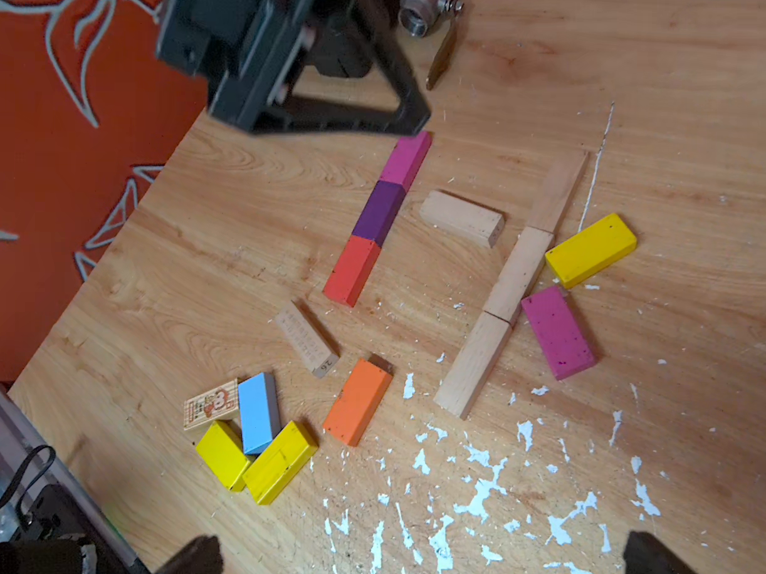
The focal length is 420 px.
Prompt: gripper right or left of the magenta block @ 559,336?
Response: left

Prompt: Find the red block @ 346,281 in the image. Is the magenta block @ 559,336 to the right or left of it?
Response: right

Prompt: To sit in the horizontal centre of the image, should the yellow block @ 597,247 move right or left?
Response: left

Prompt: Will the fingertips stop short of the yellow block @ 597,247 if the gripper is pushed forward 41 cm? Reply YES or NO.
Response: NO

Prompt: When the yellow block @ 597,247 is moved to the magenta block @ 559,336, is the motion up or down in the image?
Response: down

